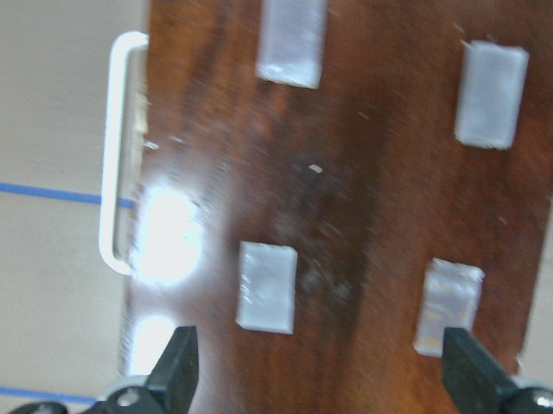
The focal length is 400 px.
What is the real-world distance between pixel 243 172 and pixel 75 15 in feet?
1.035

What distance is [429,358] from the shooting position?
0.264 m

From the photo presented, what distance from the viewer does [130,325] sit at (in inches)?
10.05

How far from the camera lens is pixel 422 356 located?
0.865ft

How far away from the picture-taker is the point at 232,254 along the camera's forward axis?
0.824 ft

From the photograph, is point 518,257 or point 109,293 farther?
point 109,293

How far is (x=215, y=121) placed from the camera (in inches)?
9.53

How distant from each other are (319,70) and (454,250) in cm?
14.1

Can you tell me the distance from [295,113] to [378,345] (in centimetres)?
15.7

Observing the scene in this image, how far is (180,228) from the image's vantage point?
24.8cm

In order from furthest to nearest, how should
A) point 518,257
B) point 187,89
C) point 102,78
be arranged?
point 102,78, point 518,257, point 187,89

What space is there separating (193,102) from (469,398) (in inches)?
7.91

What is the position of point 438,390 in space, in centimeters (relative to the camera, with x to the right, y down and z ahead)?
(10.2, 12.2, 26.7)

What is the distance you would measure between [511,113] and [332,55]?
0.116 meters

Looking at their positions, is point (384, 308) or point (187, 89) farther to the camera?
point (384, 308)

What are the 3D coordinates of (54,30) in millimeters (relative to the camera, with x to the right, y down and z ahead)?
(-239, -184, 421)

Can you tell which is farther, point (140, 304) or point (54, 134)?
point (54, 134)

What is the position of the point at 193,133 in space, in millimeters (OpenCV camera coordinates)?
(-54, -44, 242)

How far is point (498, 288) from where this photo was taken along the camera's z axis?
0.854 feet

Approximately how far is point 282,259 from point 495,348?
0.500 feet

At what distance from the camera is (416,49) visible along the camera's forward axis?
241 mm

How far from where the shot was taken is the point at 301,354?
0.855ft

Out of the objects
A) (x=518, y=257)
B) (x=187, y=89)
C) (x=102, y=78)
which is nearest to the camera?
(x=187, y=89)
